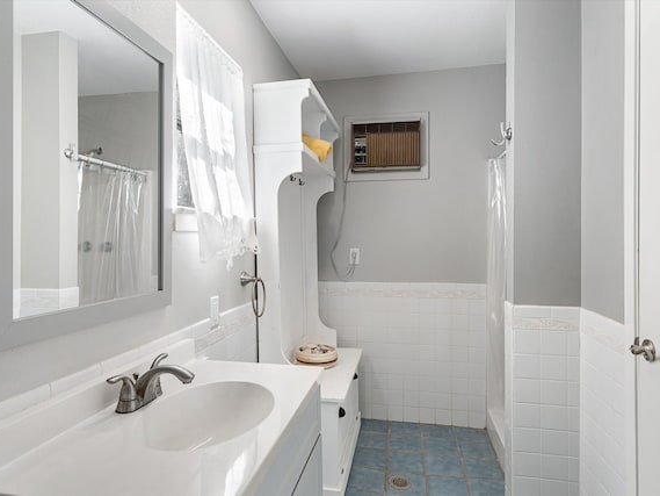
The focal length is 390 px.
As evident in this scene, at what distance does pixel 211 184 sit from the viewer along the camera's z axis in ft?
4.93

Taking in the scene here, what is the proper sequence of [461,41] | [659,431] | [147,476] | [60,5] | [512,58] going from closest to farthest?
1. [147,476]
2. [60,5]
3. [659,431]
4. [512,58]
5. [461,41]

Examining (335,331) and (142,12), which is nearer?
(142,12)

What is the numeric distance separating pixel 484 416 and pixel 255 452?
2528mm

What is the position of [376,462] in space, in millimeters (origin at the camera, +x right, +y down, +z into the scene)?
(279, 1298, 2381)

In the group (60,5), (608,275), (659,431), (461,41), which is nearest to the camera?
(60,5)

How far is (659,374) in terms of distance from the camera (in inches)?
45.3

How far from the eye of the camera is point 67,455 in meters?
0.77

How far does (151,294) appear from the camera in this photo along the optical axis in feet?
3.93

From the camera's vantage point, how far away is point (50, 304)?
0.86 meters

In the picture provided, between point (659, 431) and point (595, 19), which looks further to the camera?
point (595, 19)

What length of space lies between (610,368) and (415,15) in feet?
6.45

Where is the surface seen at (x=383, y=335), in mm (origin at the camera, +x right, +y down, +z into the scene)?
(400, 656, 2969)

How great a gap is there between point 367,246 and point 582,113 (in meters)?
1.61

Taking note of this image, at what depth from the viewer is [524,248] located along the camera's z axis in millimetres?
1798

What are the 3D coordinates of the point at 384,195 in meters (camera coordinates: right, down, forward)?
(0.41, -0.39, 2.97)

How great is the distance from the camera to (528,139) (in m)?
1.79

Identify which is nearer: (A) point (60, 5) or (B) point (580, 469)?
(A) point (60, 5)

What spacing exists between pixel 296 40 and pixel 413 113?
1.01 metres

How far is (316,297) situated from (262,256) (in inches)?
36.4

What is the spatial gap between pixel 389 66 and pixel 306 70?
0.60 metres

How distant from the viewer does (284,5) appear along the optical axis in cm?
207

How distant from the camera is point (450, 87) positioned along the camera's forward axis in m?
2.89
